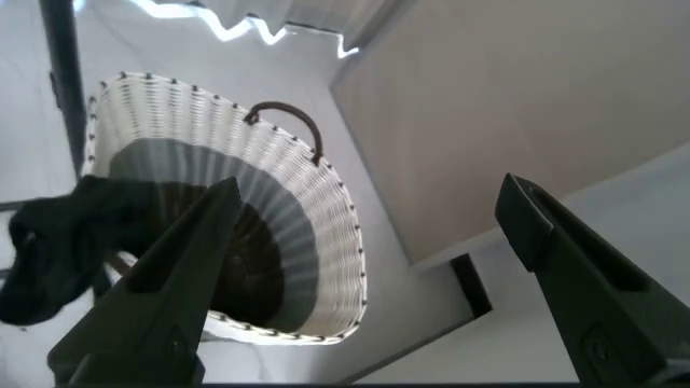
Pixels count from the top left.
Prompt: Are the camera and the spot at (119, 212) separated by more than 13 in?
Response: Yep

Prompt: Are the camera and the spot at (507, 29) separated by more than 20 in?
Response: Yep

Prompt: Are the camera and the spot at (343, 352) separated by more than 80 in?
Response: Nope

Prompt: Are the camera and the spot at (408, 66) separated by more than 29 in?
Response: Yep

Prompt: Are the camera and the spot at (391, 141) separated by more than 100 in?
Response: Nope

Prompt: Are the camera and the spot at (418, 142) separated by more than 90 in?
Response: Nope

